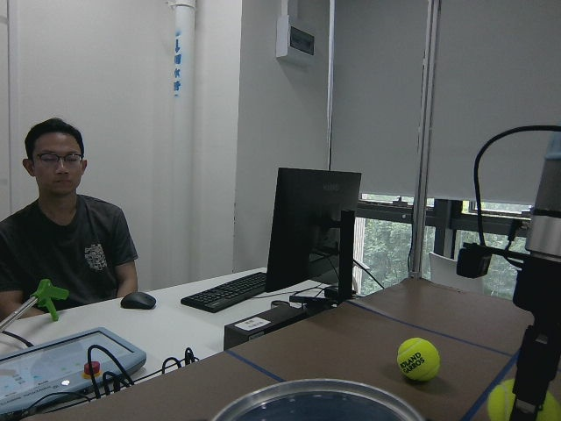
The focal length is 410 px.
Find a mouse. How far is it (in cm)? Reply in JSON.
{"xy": [135, 300], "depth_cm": 123.5}
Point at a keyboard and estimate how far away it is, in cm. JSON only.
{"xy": [221, 297], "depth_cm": 131.5}
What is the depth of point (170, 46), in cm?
255.6
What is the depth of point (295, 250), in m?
1.082
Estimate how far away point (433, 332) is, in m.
0.885
